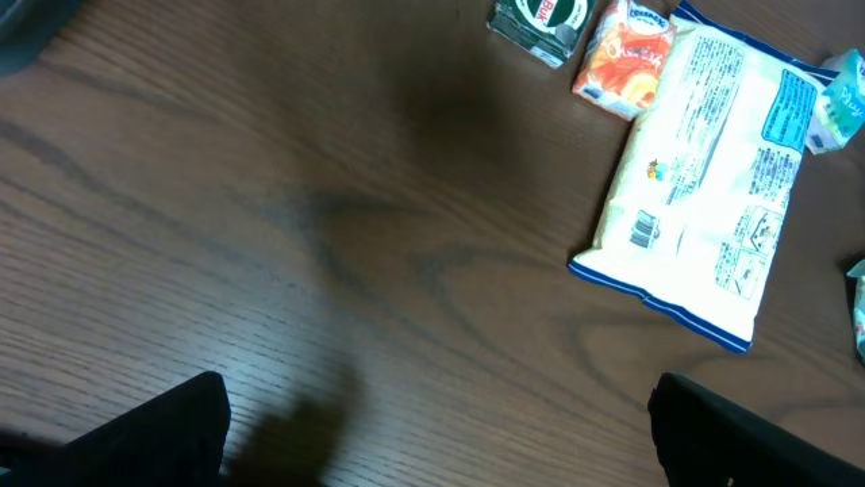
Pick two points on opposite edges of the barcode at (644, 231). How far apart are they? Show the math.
Real size ≈ 2.2 cm
Edge pixels: (639, 245), (651, 215)
Size in the image = √((651 - 639)² + (245 - 215)²) = 32 px
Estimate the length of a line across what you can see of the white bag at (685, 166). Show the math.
Real size ≈ 11.6 cm
Edge pixels: (629, 143), (786, 208)
Size in the image = √((786 - 629)² + (208 - 143)²) = 170 px
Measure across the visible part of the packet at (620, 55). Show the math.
Real size ≈ 5.3 cm
Edge pixels: (592, 42), (660, 74)
Size in the image = √((660 - 592)² + (74 - 42)²) = 75 px
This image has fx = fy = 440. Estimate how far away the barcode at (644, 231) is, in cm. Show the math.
Depth = focal length · real size / size in the image = 440 · 2.2 / 32 = 30.3 cm
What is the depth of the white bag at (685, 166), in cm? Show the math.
Depth = focal length · real size / size in the image = 440 · 11.6 / 170 = 30.0 cm
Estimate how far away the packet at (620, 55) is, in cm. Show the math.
Depth = focal length · real size / size in the image = 440 · 5.3 / 75 = 31.1 cm
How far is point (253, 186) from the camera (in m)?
0.264
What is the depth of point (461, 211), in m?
0.296
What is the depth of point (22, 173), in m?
0.235
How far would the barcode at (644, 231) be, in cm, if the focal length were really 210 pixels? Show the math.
Depth = focal length · real size / size in the image = 210 · 2.2 / 32 = 14.4 cm
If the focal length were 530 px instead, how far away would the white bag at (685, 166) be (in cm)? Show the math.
Depth = focal length · real size / size in the image = 530 · 11.6 / 170 = 36.2 cm
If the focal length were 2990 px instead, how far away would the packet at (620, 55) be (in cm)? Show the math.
Depth = focal length · real size / size in the image = 2990 · 5.3 / 75 = 211.3 cm
